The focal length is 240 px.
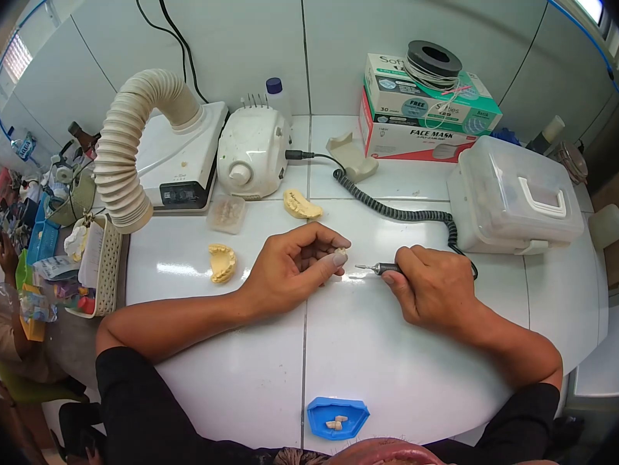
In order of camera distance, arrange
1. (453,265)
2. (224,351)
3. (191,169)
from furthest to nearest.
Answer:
(191,169), (224,351), (453,265)

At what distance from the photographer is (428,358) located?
0.26 meters

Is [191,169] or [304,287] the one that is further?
[191,169]

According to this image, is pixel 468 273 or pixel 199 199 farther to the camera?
pixel 199 199

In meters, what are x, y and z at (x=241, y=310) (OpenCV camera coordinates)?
(-0.079, 0.091, 0.257)

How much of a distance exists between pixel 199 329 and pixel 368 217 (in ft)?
0.92

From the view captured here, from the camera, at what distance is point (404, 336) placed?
280 mm

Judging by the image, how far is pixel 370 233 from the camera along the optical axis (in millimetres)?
348

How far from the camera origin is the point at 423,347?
0.886 feet

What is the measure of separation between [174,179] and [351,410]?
422 mm

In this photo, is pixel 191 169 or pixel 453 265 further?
pixel 191 169

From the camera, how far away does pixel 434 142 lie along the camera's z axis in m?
0.33

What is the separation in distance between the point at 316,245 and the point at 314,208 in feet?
0.21

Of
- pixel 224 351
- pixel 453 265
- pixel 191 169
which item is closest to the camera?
pixel 453 265

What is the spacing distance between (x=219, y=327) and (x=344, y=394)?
0.19 metres

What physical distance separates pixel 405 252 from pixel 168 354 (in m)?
0.35

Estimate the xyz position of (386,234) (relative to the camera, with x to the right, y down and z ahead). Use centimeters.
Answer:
(11.5, 0.3, 34.6)

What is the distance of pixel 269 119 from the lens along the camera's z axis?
1.097ft

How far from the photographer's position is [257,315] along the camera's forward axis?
0.26 meters

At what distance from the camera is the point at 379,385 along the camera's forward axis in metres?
0.26

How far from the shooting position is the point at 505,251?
273 mm

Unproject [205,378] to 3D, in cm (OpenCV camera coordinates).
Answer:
(-14.9, 21.0, 27.2)

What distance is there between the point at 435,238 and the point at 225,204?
0.33m
